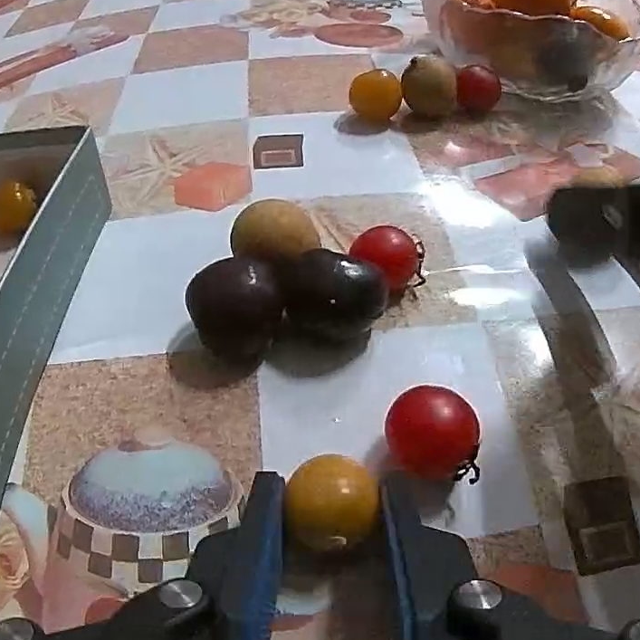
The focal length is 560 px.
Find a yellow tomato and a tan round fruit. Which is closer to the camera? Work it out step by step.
Yellow tomato: at (333, 501), depth ≈ 11.1 cm
Tan round fruit: at (275, 231), depth ≈ 15.6 cm
Depths: 11.1 < 15.6
Closer: yellow tomato
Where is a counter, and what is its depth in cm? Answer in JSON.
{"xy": [507, 161], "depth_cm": 21.4}
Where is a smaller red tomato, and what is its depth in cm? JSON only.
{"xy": [384, 257], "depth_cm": 16.0}
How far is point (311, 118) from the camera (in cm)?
23.1
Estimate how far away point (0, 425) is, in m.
0.125
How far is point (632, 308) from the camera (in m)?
0.167
